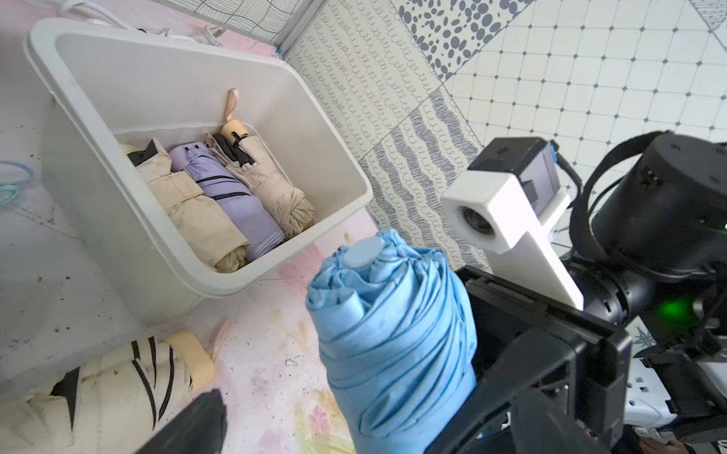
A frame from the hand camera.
What is the depth value of the umbrella at pixel [392, 347]? About 11.4 cm from the camera.
From where this photo was taken, how far away is the box at pixel [156, 86]? Approximately 30.9 cm.
Out of the point at [533, 150] and the point at [251, 36], which one is the farther away? The point at [251, 36] is the more distant one.
Next, the distance between the box at pixel [156, 86] and the umbrella at pixel [392, 347]. The distance is about 32.9 cm.
Let me know the depth of the point at [493, 291]. Somewhere near 18.6 cm.
